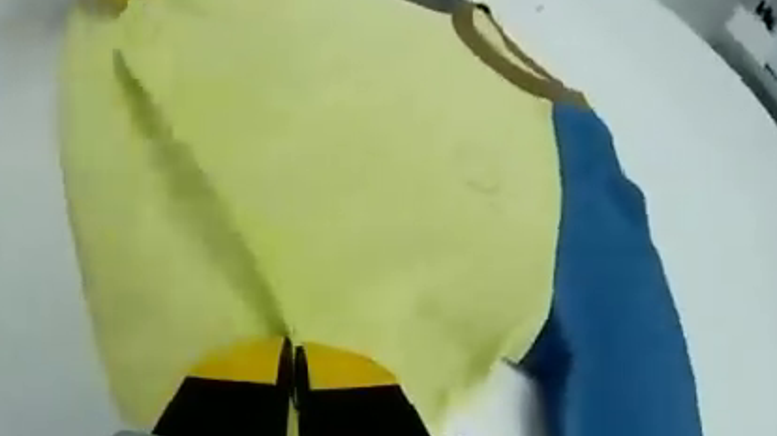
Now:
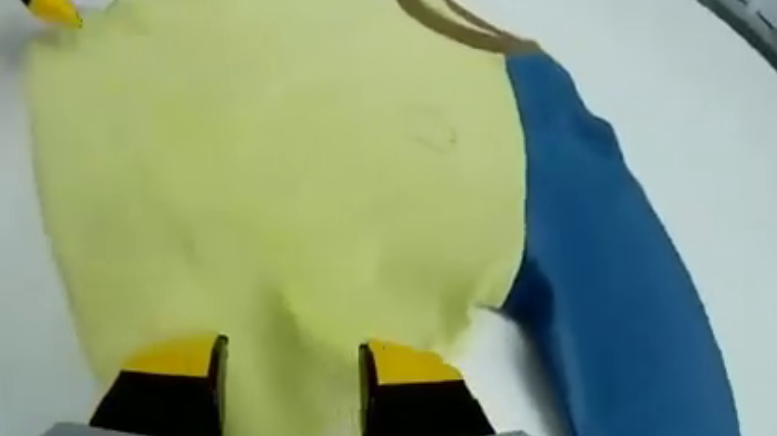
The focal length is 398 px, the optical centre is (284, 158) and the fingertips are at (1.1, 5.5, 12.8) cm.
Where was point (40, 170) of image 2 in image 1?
[68, 142]
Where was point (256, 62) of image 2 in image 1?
[307, 68]
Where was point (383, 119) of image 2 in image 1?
[430, 152]
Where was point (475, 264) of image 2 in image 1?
[506, 318]
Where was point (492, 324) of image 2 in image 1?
[509, 379]
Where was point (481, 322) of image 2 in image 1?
[499, 375]
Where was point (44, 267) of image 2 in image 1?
[61, 247]
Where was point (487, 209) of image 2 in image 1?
[519, 262]
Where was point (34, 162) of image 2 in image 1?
[63, 132]
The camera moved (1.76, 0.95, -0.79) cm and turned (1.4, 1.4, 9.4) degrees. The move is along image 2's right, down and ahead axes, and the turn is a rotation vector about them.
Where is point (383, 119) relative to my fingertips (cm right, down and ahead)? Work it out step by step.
Same point in image 1: (430, 152)
Lens distortion: too large to triangulate
Depth by eye ≈ 20.6 cm
Right of the camera = (x - centre x) × depth / focal length = (383 - 284) × 20.6 / 398 = 5.1 cm
Down from the camera = (y - centre y) × depth / focal length = (119 - 158) × 20.6 / 398 = -2.0 cm
From the fingertips = (right, down, depth) - fingertips = (5.1, -2.0, 20.6) - (1.1, 5.5, 12.8) = (4.0, -7.5, 7.8) cm
Between the fingers? no
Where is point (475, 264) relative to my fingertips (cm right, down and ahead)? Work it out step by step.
Same point in image 1: (506, 318)
Lens distortion: too large to triangulate
Depth by eye ≈ 14.4 cm
Right of the camera ≈ 7.7 cm
Down from the camera ≈ 4.3 cm
From the fingertips = (right, down, depth) - fingertips = (7.7, 4.3, 14.4) - (1.1, 5.5, 12.8) = (6.6, -1.2, 1.6) cm
Between the fingers? no
